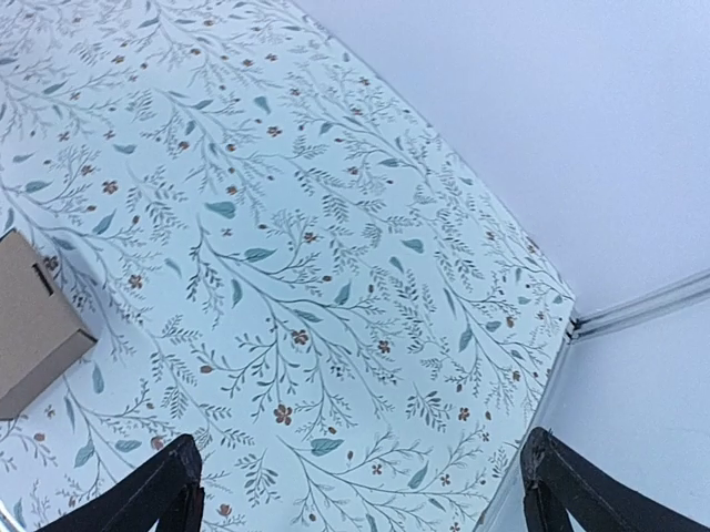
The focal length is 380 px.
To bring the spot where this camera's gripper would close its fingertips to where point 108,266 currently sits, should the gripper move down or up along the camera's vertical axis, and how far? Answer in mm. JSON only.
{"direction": "up", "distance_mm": 50}

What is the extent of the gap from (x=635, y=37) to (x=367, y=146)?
375mm

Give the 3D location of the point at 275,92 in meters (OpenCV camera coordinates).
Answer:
(-0.106, -0.223, 0.451)

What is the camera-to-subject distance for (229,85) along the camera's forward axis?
42.4 cm

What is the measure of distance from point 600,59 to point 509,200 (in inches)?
10.46

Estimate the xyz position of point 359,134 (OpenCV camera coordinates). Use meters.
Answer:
(0.004, -0.172, 0.484)

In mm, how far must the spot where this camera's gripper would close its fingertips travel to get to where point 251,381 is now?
250

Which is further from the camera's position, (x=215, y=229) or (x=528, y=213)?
(x=528, y=213)

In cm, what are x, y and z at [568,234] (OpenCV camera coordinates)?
(33.1, -4.6, 52.9)

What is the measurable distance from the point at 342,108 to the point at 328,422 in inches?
15.58

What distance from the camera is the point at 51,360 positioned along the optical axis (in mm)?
211

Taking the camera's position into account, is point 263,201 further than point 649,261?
No

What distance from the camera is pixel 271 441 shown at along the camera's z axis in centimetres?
30.5

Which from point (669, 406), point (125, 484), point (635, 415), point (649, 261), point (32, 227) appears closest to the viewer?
point (125, 484)

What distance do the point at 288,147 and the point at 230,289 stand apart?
187 mm

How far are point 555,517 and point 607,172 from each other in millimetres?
498

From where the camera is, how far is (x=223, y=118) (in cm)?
40.3

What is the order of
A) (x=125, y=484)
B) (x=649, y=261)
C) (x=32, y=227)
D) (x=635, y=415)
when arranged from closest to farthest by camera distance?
1. (x=125, y=484)
2. (x=32, y=227)
3. (x=635, y=415)
4. (x=649, y=261)

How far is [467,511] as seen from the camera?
1.164ft

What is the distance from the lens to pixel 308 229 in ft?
1.310

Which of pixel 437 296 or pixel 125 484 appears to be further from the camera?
pixel 437 296

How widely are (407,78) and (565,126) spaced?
9.76 inches

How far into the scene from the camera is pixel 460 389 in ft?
1.341

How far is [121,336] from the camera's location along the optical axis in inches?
11.05

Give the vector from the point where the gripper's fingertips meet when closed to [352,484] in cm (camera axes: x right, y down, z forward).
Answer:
(-0.6, 15.8, 22.5)

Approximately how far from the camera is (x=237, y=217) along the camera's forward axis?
36.9 centimetres

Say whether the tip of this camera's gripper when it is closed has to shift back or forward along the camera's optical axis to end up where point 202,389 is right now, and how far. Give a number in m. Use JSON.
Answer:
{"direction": "forward", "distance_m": 0.203}
